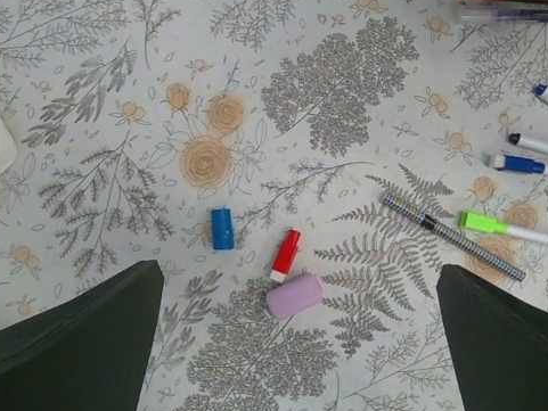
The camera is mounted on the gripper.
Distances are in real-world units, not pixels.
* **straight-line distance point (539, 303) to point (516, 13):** 23.5 cm
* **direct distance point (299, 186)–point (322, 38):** 11.8 cm
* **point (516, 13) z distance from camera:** 37.9 cm
